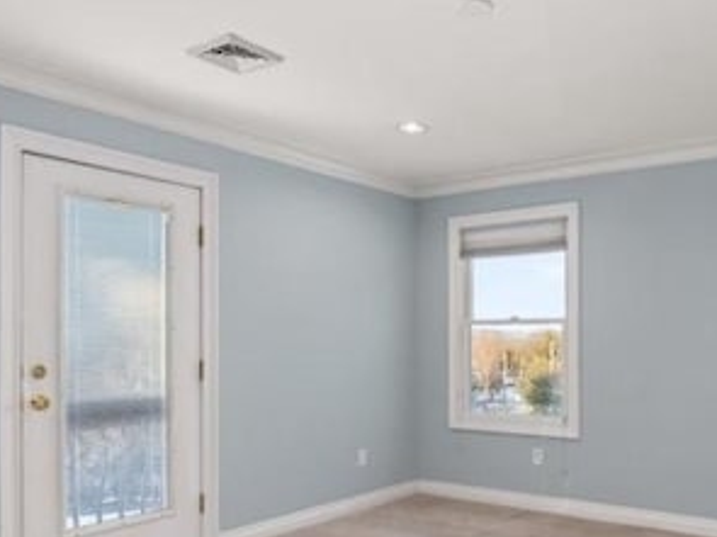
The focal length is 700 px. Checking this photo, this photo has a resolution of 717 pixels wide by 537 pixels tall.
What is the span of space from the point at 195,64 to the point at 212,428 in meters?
2.03

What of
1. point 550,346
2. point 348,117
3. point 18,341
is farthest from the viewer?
point 550,346

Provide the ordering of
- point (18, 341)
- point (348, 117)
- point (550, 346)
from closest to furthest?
1. point (18, 341)
2. point (348, 117)
3. point (550, 346)

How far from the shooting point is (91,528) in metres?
3.70

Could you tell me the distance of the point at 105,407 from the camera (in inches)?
151

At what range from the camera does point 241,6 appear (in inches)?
114

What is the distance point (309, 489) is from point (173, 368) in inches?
52.2

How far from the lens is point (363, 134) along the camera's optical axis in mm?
4522

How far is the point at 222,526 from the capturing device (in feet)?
13.9

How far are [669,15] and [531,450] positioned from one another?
10.7 feet

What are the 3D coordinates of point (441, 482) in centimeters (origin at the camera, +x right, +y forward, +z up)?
(68, 546, -174)

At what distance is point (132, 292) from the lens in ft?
13.2

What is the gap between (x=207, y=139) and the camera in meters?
4.44

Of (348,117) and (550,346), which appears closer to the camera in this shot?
(348,117)

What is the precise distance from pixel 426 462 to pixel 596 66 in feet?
11.5

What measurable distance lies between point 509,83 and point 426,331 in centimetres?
262

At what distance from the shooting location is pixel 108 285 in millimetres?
3922

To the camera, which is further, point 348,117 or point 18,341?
point 348,117

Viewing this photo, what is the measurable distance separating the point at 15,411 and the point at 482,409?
126 inches

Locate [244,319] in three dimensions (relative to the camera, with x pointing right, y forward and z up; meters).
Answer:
(-0.68, 4.52, -0.34)

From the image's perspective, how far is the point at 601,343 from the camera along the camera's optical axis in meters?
4.68

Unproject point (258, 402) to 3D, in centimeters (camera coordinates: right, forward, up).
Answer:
(-61, 454, -87)

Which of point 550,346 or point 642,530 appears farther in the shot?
point 550,346
